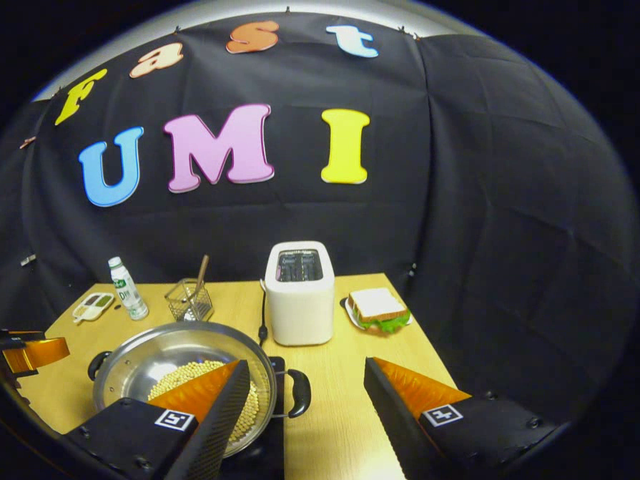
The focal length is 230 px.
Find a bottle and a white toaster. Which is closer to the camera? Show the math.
Bottle: at (133, 302), depth ~ 49.9 cm
White toaster: at (298, 270), depth ~ 43.8 cm
Compare the depths: 43.8 < 49.9
Closer: white toaster
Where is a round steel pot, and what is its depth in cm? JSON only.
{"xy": [126, 369], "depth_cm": 25.3}
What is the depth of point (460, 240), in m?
0.683
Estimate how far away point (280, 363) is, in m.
0.350
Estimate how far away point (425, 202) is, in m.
0.804
